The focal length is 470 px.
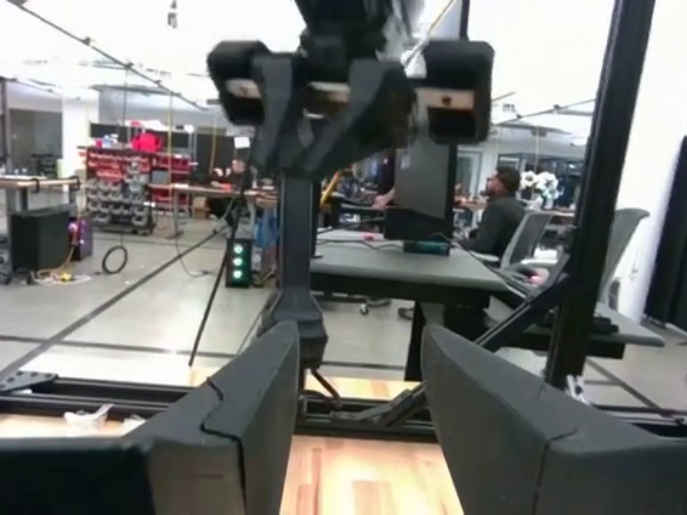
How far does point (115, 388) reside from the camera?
0.613 m

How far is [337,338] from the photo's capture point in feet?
9.967

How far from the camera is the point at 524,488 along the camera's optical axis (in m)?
0.064

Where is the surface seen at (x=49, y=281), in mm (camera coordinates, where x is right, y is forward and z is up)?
(-2326, 3520, -187)

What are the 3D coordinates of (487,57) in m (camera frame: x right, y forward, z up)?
(0.077, 0.252, 0.107)

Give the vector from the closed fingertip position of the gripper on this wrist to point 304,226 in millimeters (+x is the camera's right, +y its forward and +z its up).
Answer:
(-52, 448, 57)

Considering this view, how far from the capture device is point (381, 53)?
29.2 cm

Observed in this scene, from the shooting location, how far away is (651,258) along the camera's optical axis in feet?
12.051

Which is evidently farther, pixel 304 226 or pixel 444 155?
pixel 444 155

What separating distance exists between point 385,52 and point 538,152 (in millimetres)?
4576

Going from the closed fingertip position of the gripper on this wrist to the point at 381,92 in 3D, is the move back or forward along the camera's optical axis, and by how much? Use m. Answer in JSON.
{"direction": "forward", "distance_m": 0.153}

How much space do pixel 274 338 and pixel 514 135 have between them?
4708 mm

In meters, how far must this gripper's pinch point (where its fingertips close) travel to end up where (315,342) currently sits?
0.473

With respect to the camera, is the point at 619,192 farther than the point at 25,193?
No

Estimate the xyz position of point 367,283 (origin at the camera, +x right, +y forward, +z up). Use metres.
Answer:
(0.045, 0.922, -0.052)

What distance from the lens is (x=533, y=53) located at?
412.9 centimetres

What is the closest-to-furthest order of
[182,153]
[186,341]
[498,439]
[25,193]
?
[498,439]
[186,341]
[25,193]
[182,153]

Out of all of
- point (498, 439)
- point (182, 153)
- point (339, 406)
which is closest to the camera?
point (498, 439)

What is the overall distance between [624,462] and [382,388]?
2.291 feet

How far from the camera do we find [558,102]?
4.285 metres

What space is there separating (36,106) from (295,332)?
5368mm

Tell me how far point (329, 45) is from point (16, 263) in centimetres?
394.8

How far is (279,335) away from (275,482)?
2.9 centimetres

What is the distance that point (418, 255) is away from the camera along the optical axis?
1133 millimetres

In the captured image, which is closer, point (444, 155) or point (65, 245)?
point (444, 155)

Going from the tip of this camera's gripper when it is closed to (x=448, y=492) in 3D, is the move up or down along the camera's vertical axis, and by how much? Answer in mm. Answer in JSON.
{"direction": "down", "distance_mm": 239}

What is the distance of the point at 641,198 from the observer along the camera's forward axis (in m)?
3.534
